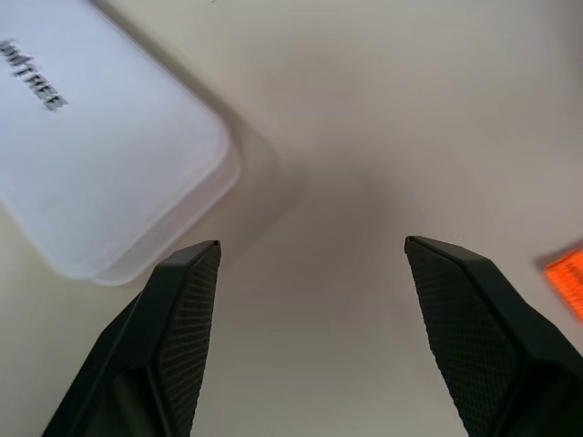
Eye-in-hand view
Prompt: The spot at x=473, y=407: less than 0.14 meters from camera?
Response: Yes.

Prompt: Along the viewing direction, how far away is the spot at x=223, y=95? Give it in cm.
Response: 16.7 centimeters.

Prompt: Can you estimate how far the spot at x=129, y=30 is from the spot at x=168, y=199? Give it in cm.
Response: 10.9 centimeters.

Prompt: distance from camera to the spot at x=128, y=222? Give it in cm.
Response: 13.3 centimeters.

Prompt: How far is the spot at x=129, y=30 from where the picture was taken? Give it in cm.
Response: 18.4 centimeters.

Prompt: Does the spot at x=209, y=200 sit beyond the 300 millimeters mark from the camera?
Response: No.

